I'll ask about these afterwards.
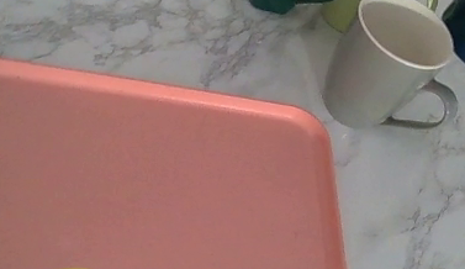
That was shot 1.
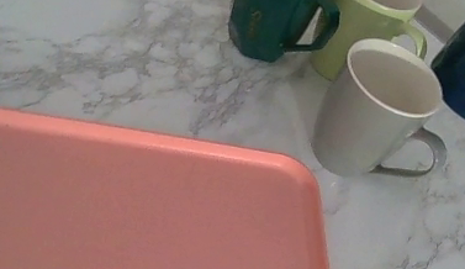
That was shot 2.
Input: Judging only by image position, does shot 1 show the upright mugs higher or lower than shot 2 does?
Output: higher
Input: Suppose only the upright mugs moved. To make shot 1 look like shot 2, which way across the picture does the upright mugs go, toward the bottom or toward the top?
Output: toward the bottom
